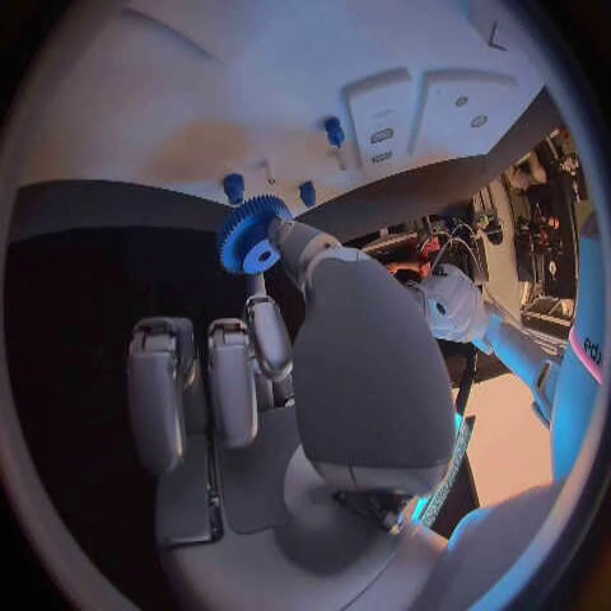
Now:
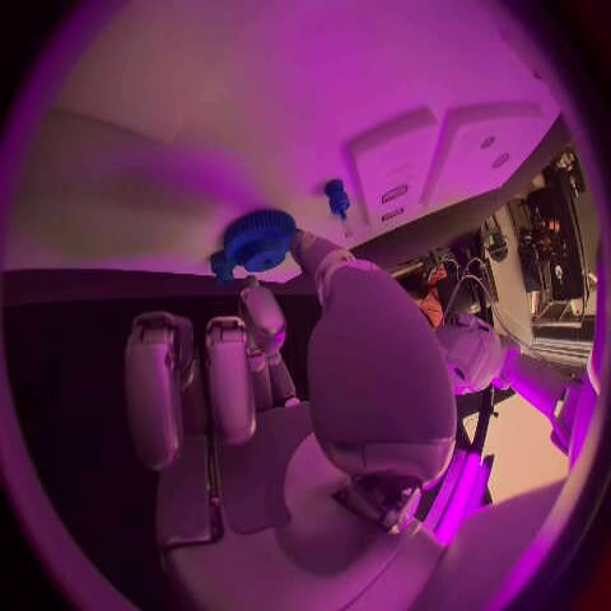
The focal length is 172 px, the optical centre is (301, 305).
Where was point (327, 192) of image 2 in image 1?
[326, 127]
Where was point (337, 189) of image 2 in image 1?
[334, 125]
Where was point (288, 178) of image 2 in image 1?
[296, 111]
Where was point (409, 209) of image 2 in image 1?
[397, 155]
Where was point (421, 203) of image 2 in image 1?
[408, 152]
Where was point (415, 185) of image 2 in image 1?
[400, 131]
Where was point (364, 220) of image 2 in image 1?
[357, 162]
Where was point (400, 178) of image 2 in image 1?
[386, 123]
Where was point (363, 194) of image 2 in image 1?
[355, 132]
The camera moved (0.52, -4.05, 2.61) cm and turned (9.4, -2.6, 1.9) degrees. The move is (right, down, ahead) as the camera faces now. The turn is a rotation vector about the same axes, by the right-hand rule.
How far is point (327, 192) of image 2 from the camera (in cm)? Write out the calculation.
Match in image 1: (326, 127)
Lens distortion: too large to triangulate
Depth ≈ 10.8 cm
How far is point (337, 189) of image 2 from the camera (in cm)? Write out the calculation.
Match in image 1: (334, 125)
Lens distortion: too large to triangulate
Depth ≈ 10.3 cm
